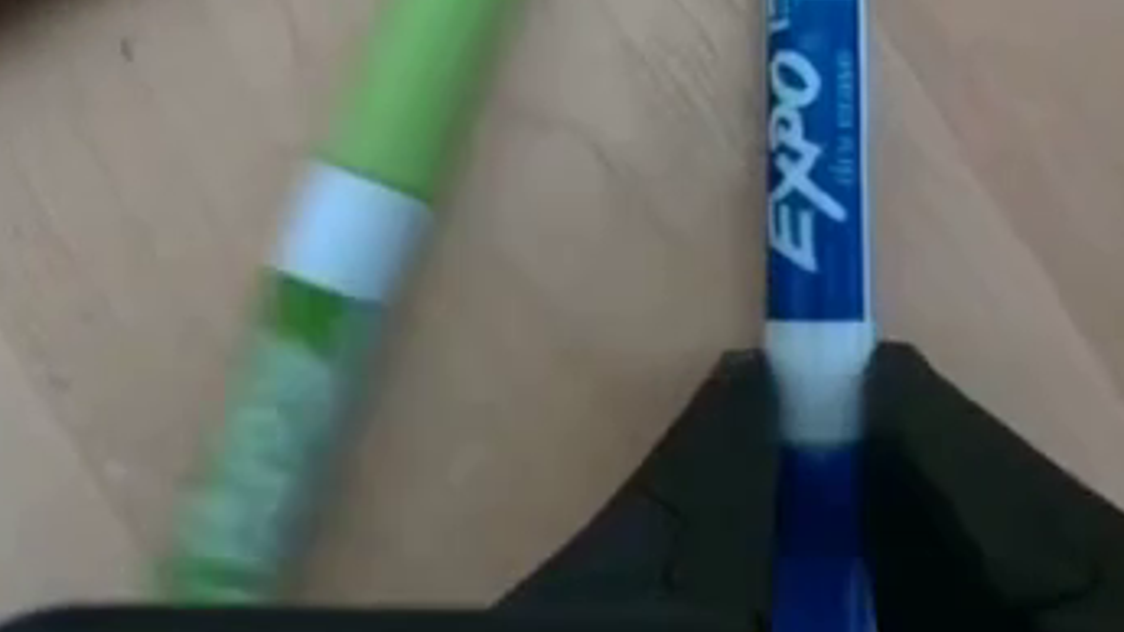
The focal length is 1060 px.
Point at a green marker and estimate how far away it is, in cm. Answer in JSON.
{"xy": [373, 184], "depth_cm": 9.5}
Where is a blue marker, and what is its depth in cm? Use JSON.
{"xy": [819, 285], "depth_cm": 9.3}
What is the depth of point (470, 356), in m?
0.101
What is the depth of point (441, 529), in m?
0.100
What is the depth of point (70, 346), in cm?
9.7
